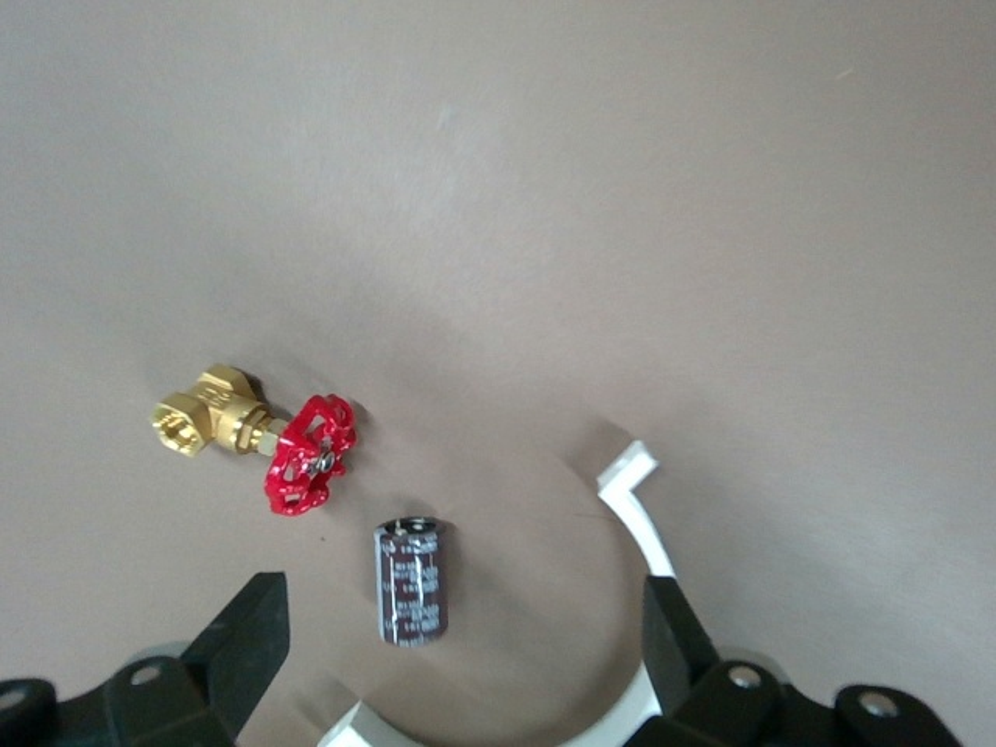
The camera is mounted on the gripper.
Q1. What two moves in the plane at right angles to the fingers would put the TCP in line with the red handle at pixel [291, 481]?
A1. The horizontal and vertical correction to target the red handle at pixel [291, 481] is 6.9 centimeters left and 1.8 centimeters up.

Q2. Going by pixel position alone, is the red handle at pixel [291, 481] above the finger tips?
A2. Yes.

